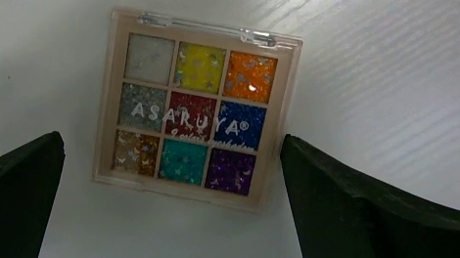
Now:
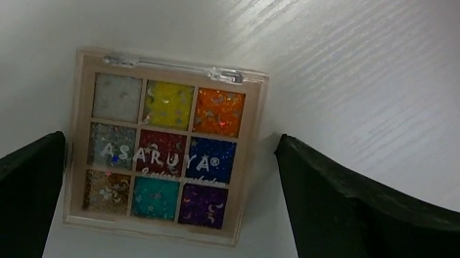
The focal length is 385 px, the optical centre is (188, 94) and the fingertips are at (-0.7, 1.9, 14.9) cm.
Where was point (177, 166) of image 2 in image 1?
[206, 130]
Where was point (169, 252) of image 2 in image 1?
[195, 217]
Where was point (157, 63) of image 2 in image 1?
[190, 24]
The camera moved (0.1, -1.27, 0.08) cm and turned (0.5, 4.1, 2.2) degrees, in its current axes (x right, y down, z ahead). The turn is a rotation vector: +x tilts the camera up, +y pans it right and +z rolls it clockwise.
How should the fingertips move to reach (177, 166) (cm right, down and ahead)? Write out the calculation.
Same point in image 1: (206, 130)
Lens distortion: small
With the camera's turn undone = (206, 130) rotated by (-0.5, -4.1, -2.2) degrees = (180, 133)
Shift in y = 133 - 166 = -33 px
Pixels from centre = 133 - 94 = 39 px
Depth = (focal length · move down - pixels from centre · move ahead) / shift = (385 · (-1.27) - 39 · 0.08) / (-33) = (-488.95 - 3.12) / (-33) = -492.07 / (-33) = 14.9 cm
Right of the camera = (x - centre x) · depth / focal length = (177 - 188) · 14.9 / 385 = -0.4 cm
Down from the camera = (y - centre y) · depth / focal length = (166 - 94) · 14.9 / 385 = 2.8 cm
From the fingertips = (right, down, depth) - fingertips = (-0.4, 2.8, 14.9) - (-0.7, 1.9, 14.9) = (0.3, 0.9, 0.0) cm
Between the fingers? yes
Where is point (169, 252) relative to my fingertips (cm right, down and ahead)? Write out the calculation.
Same point in image 1: (195, 217)
Lens distortion: small
With the camera's turn undone = (195, 217) rotated by (-0.5, -4.1, -2.2) degrees = (172, 221)
Shift in y = 221 - 252 = -31 px
Pixels from centre = 221 - 94 = 127 px
Depth = (focal length · move down - pixels from centre · move ahead) / shift = (385 · (-1.27) - 127 · 0.08) / (-31) = (-488.95 - 10.16) / (-31) = -499.11 / (-31) = 16.1 cm
Right of the camera = (x - centre x) · depth / focal length = (169 - 188) · 16.1 / 385 = -0.8 cm
Down from the camera = (y - centre y) · depth / focal length = (252 - 94) · 16.1 / 385 = 6.6 cm
From the fingertips = (right, down, depth) - fingertips = (-0.8, 6.6, 16.1) - (-0.7, 1.9, 14.9) = (-0.1, 4.7, 1.2) cm
Between the fingers? no
